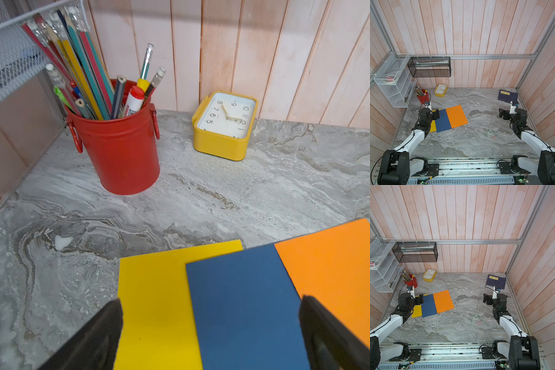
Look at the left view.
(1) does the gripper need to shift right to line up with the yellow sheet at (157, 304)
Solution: no
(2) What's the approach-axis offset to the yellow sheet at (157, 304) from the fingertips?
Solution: 8.0 centimeters forward.
